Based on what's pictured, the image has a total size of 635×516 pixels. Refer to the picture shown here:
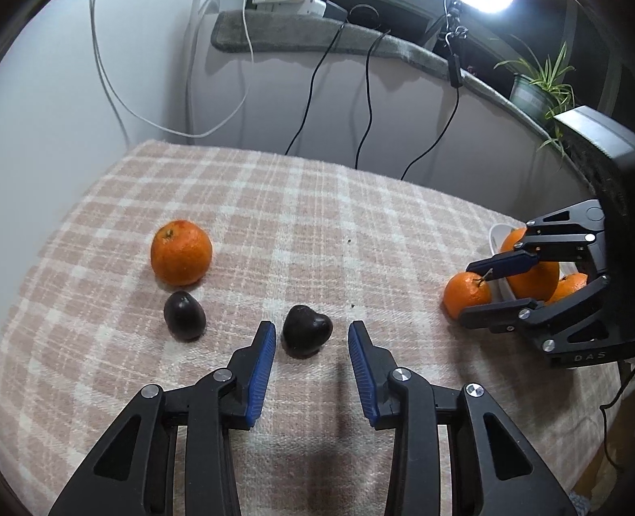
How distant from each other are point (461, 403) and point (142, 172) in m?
0.298

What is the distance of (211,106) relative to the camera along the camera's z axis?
36.3 cm

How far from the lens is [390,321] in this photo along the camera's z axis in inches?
5.89

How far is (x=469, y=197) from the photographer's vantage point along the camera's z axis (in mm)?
512

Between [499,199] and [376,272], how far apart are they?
56.9 cm

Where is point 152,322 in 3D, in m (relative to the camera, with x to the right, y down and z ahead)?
(-0.092, 0.035, 0.113)

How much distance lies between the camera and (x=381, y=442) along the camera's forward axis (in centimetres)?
9.5

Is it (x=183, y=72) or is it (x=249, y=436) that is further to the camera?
(x=183, y=72)

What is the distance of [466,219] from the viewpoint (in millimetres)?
272

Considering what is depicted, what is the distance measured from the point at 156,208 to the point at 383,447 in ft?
0.744

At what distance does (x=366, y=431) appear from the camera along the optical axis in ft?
0.324

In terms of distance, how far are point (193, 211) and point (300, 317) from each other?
0.410 feet

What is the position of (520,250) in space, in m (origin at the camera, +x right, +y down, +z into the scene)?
(0.148, -0.006, 0.137)

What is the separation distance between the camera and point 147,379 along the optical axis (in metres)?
0.091

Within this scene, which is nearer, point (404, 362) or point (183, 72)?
point (404, 362)

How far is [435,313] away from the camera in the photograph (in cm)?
16.2

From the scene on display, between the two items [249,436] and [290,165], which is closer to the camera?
[249,436]

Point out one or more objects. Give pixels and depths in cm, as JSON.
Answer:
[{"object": "heart-shaped dark fruit", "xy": [307, 330], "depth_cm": 11.8}, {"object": "loose orange", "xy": [181, 252], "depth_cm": 12.0}]
